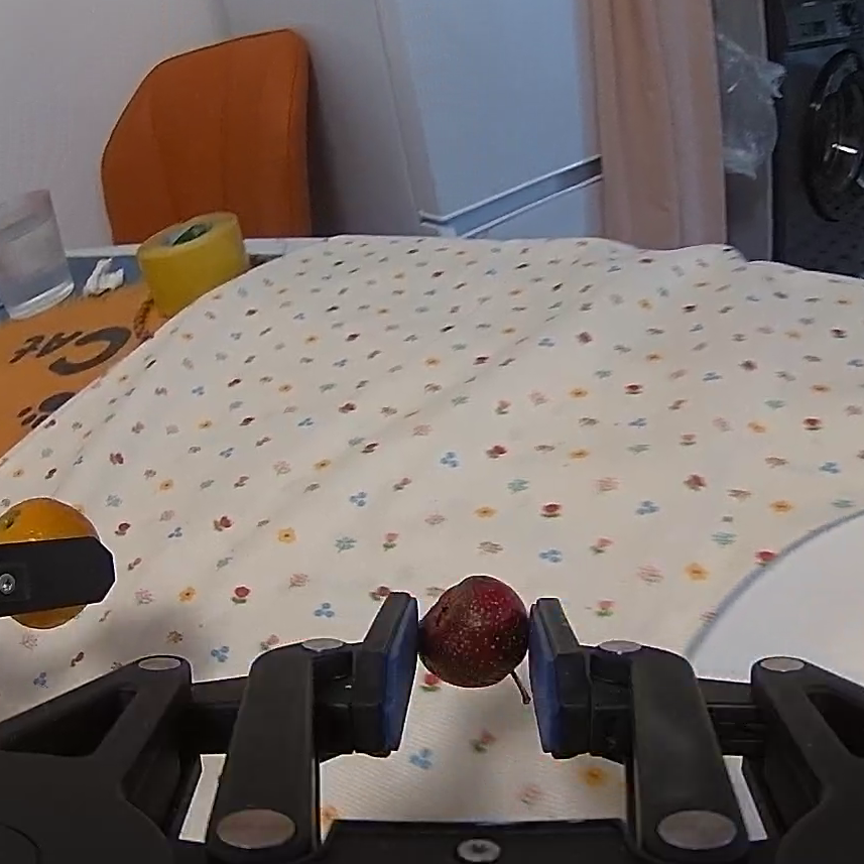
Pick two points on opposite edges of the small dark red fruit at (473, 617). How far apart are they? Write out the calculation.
Real size ≈ 2.1 cm
Edge pixels: (473, 576), (474, 689)
Apparent size = sqrt((474 - 473)^2 + (689 - 576)^2) = 113 px
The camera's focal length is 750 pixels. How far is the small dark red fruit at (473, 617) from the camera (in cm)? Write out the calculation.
Distance from the camera = focal length * real size / apparent size = 750 * 2.1 / 113 = 13.9 cm
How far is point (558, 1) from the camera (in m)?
0.976
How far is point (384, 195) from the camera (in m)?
1.045
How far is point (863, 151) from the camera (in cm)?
165.8
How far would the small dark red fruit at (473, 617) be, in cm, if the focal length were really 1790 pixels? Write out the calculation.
Distance from the camera = focal length * real size / apparent size = 1790 * 2.1 / 113 = 33.3 cm
